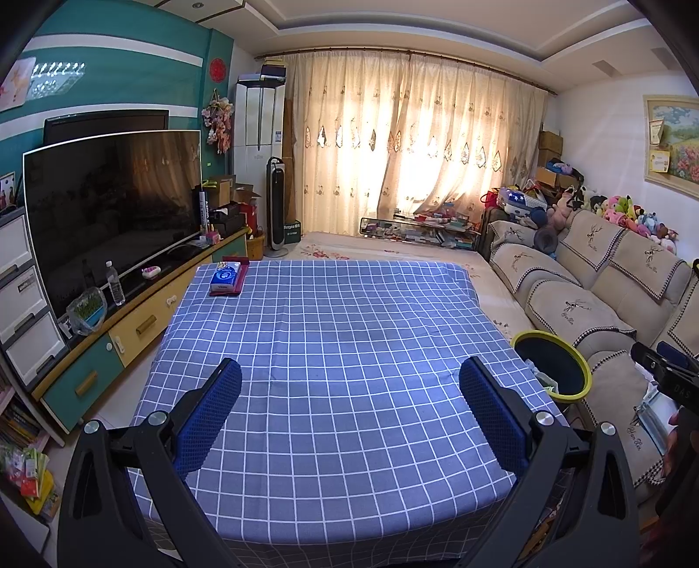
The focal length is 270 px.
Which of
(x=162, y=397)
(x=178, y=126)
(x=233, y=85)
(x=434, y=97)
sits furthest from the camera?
(x=434, y=97)

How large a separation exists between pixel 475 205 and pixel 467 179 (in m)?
0.309

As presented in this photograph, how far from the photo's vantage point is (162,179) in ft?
4.627

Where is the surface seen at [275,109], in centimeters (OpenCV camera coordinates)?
(-71.4, -178.0, 218.3)

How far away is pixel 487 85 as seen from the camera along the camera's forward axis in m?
2.029

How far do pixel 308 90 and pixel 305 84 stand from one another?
8.6cm

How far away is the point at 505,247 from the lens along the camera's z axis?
1.949 m

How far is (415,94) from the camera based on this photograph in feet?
7.451

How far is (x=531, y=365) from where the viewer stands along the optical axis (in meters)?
0.533

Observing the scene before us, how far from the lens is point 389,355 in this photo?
39.9 cm

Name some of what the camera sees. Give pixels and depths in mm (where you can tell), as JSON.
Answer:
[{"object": "cluttered glass table", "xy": [419, 227]}, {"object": "blue checked tablecloth", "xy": [332, 349], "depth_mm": 404}, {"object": "red box", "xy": [240, 280], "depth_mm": 557}, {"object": "TV", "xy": [109, 209]}]

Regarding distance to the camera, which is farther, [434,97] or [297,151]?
[297,151]

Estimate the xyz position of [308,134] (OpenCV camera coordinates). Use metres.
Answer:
(-0.433, -1.707, 2.629)

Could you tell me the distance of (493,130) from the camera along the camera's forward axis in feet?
7.492

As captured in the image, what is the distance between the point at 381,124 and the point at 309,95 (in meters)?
0.875

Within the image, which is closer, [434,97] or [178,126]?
[178,126]

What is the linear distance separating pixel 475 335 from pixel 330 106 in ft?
9.536

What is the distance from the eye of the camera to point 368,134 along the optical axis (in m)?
2.566
